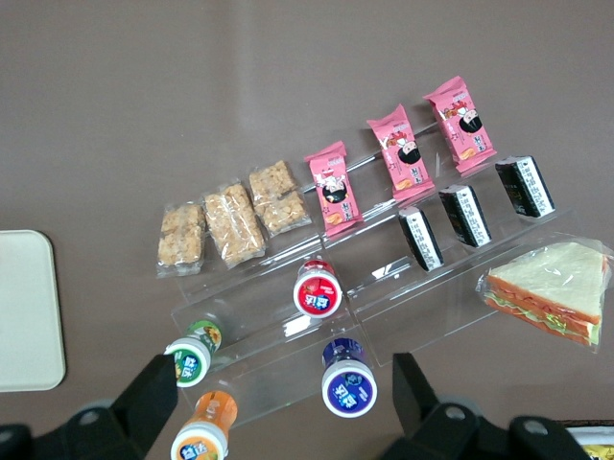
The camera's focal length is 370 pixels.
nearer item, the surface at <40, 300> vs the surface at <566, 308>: surface at <566, 308>
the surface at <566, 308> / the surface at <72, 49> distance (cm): 73.8
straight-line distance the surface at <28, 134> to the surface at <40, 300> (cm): 26.7
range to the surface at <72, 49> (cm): 56.3
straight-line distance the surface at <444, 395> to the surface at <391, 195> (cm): 34.6
